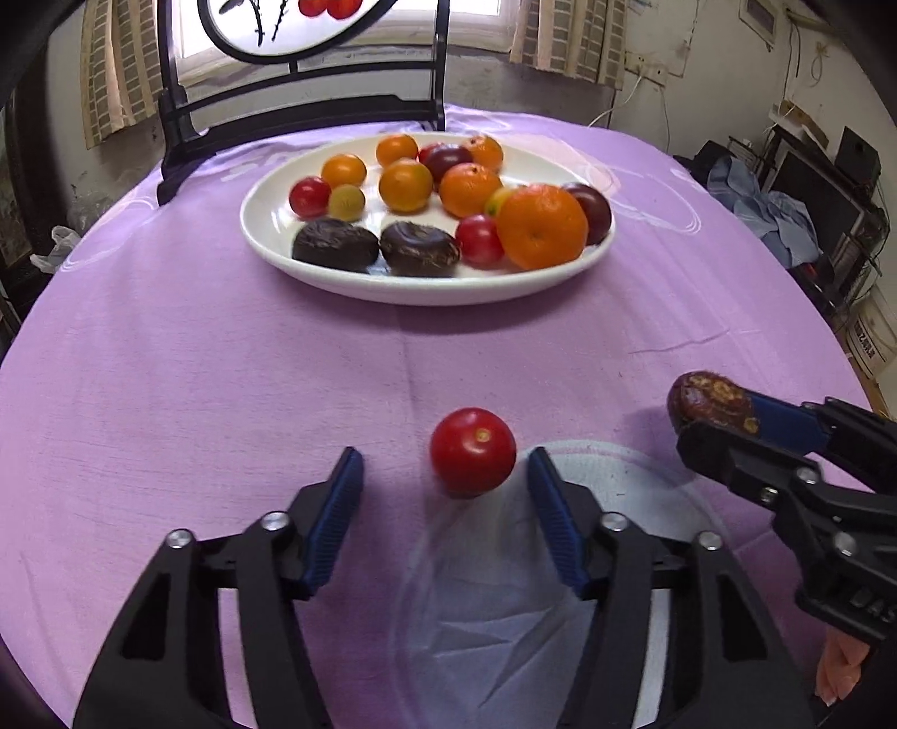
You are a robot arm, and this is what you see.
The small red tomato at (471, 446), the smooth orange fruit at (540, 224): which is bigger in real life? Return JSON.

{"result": "smooth orange fruit"}

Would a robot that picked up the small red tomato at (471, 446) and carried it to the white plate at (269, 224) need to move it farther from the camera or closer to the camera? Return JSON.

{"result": "farther"}

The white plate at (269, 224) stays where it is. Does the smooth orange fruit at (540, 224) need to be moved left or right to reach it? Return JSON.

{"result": "left"}

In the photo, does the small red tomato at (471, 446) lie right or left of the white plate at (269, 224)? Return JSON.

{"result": "right"}

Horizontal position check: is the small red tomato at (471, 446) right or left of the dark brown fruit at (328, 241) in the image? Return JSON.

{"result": "right"}

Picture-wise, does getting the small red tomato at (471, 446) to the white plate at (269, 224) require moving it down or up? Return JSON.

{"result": "up"}

